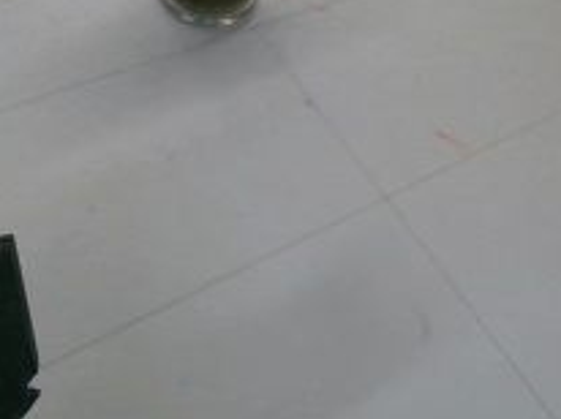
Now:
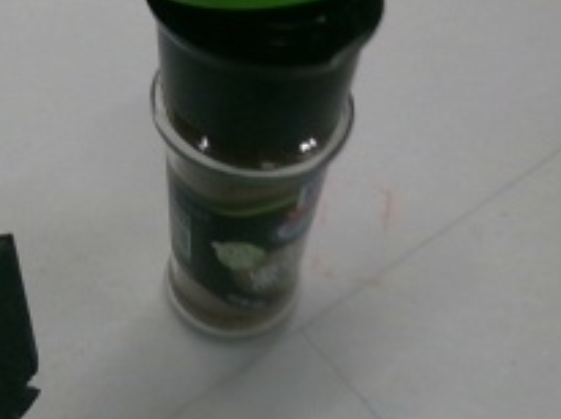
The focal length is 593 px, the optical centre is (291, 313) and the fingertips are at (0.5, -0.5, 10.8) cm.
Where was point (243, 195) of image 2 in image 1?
out of view
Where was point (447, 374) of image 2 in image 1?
[364, 74]
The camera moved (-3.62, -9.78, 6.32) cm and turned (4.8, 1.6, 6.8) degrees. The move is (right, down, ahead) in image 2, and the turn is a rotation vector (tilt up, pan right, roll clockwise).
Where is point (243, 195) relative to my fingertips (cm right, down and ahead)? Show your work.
In image 1: out of view, so can't triangulate
Depth ≈ 12.2 cm
Right of the camera = (x - centre x) × depth / focal length = (243 - 291) × 12.2 / 593 = -1.0 cm
Down from the camera = (y - centre y) × depth / focal length = (195 - 313) × 12.2 / 593 = -2.4 cm
Offset = (right, down, depth) - fingertips = (-1.0, -2.4, 12.2) - (0.5, -0.5, 10.8) = (-1.5, -1.9, 1.4) cm
Would the fingertips close on that exact spot? no
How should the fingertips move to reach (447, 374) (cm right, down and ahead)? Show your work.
In image 1: (364, 74)
Lens distortion: small
With the camera's turn undone = (364, 74) rotated by (-4.8, -1.6, -6.8) degrees = (320, 125)
Disparity in y = 125 - 374 = -249 px
Pixels from centre = 125 - 313 = -188 px
Depth = (focal length × move down - pixels from centre × move ahead) / disparity = (593 × (-9.78) - (-188) × 6.32) / (-249) = (-5799.54 - (-1188.16)) / (-249) = -4611.38 / (-249) = 18.5 cm
Right of the camera = (x - centre x) × depth / focal length = (447 - 291) × 18.5 / 593 = 4.9 cm
Down from the camera = (y - centre y) × depth / focal length = (374 - 313) × 18.5 / 593 = 1.9 cm
Offset = (right, down, depth) - fingertips = (4.9, 1.9, 18.5) - (0.5, -0.5, 10.8) = (4.4, 2.4, 7.7) cm
Would the fingertips close on that exact spot? no
